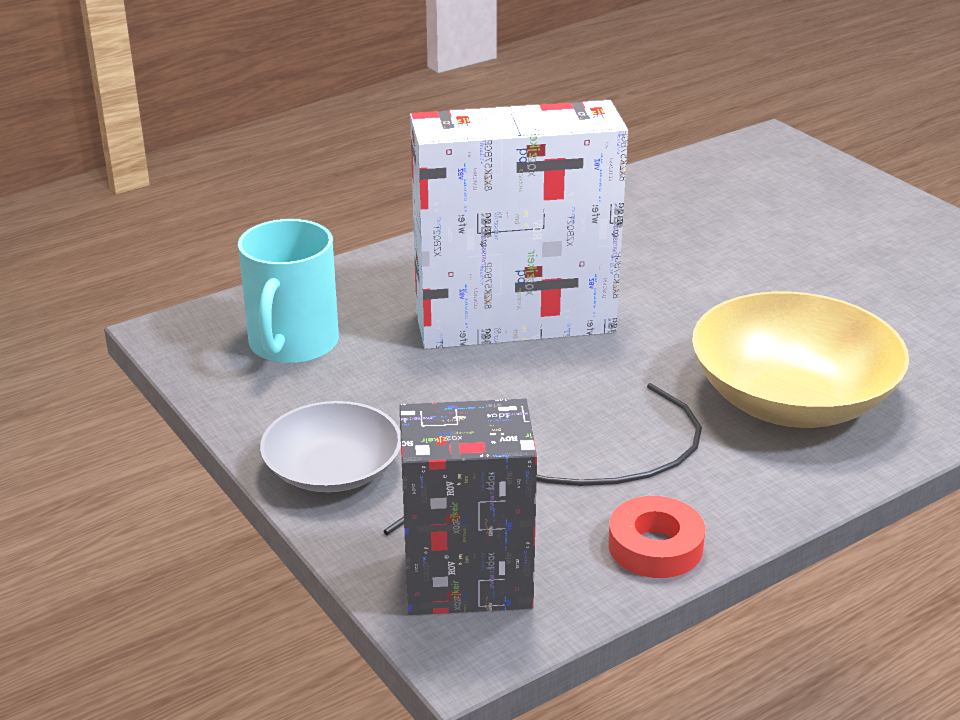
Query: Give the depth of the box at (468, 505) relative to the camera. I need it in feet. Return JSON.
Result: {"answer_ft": 3.0}
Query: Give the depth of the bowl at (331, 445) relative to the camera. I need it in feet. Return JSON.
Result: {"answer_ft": 3.7}
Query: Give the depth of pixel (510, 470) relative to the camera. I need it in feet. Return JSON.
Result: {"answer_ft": 3.0}
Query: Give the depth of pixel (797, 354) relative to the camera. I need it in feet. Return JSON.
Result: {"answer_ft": 4.0}
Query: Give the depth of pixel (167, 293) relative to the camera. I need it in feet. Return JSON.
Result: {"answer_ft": 10.4}
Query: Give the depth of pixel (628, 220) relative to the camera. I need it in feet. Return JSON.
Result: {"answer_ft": 4.7}
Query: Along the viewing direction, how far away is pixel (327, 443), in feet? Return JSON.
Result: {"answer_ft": 3.7}
